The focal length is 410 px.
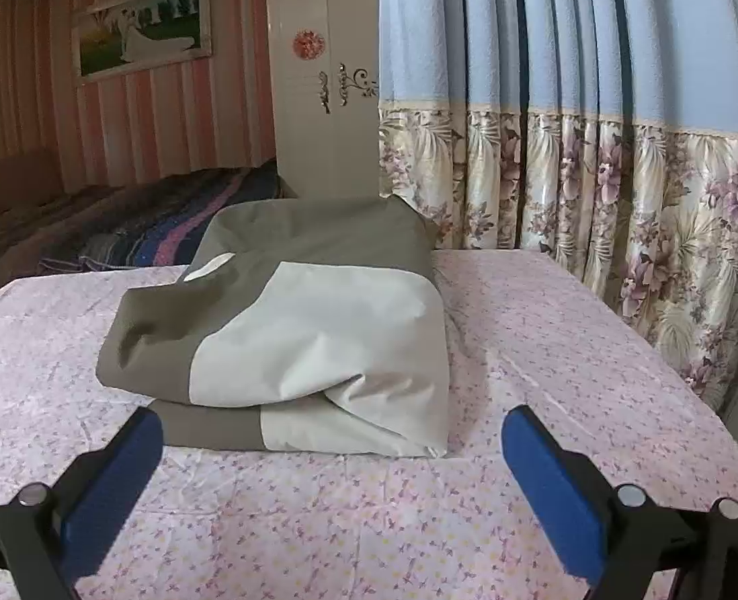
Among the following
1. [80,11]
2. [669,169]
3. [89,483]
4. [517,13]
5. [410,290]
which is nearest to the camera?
[89,483]

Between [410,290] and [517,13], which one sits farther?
[517,13]

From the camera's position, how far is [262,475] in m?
0.263

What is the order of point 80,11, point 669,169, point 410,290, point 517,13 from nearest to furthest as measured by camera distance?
1. point 410,290
2. point 517,13
3. point 669,169
4. point 80,11

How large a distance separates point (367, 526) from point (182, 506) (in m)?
0.124

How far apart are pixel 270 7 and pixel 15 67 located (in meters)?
2.358

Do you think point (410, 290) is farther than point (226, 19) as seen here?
No

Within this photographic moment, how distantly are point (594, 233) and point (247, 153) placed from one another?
117.36 inches

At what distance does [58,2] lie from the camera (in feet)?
7.087

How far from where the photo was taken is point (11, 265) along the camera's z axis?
1355 mm

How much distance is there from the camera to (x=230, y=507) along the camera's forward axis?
0.236m

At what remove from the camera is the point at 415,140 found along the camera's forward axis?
604 mm

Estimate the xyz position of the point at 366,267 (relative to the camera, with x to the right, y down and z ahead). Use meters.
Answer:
(-0.002, -0.031, 0.392)

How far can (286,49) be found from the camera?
2.283 metres

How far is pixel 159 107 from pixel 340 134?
63.70 inches

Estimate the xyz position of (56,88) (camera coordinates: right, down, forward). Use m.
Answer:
(-2.748, -1.888, 2.532)

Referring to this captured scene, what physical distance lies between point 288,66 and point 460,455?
2.677 meters

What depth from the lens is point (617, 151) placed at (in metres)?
0.582

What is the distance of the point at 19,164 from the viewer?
7.694ft

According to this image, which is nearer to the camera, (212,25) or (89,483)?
(89,483)

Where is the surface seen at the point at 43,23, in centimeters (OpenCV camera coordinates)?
(-288.6, -251.0, 221.0)

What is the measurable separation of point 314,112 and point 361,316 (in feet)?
8.236

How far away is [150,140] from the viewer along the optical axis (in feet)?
9.579
